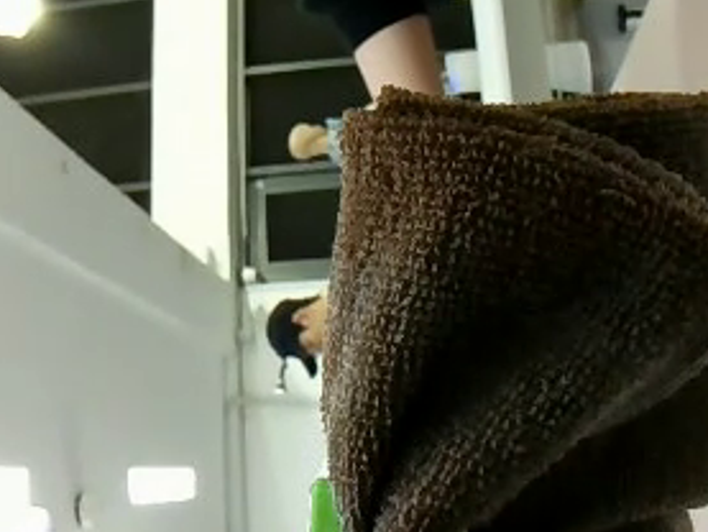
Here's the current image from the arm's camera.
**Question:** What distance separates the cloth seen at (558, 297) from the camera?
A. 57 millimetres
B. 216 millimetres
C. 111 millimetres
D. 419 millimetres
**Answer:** C. 111 millimetres

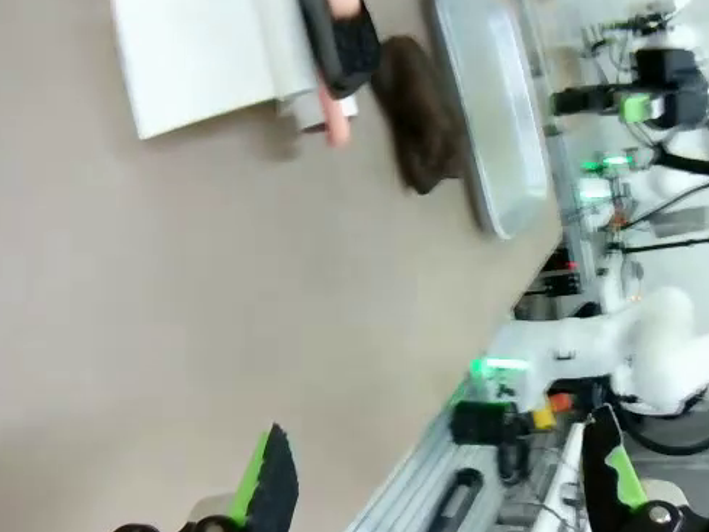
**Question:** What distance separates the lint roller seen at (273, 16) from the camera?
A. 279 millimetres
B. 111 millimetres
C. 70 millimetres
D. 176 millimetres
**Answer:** A. 279 millimetres

